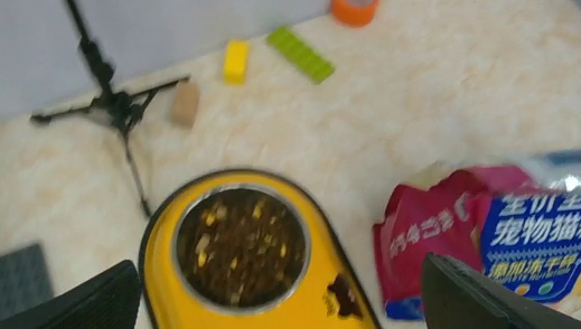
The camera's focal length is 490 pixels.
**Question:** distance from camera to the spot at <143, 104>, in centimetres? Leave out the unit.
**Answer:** 57.1

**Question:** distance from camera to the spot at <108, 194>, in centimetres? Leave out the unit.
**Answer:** 54.4

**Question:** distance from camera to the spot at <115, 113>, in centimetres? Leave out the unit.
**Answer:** 51.4

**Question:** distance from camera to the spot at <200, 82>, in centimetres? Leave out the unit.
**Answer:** 62.3

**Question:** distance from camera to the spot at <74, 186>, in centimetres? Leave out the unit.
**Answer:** 54.5

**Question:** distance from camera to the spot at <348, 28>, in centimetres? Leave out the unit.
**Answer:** 68.1

